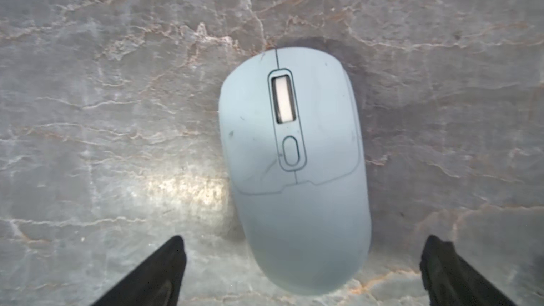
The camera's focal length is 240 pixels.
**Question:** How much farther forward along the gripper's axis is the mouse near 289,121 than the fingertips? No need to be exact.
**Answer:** The forward offset of the mouse from the gripper's fingertips along the gripper's pointing direction is 0.02 metres.

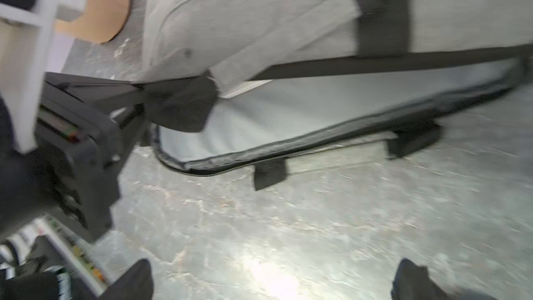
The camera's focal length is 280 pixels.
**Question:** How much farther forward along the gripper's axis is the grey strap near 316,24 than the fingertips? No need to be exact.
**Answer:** The forward offset of the grey strap from the gripper's fingertips along the gripper's pointing direction is 0.12 metres.

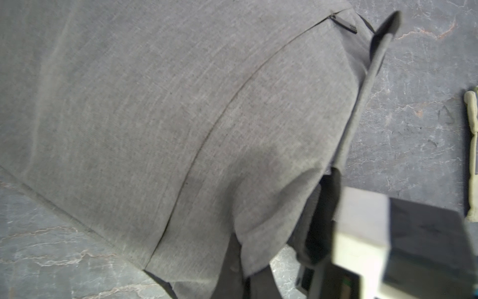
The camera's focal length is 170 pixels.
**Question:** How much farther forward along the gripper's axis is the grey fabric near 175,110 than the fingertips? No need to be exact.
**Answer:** The forward offset of the grey fabric near 175,110 from the gripper's fingertips along the gripper's pointing direction is 0.04 metres.

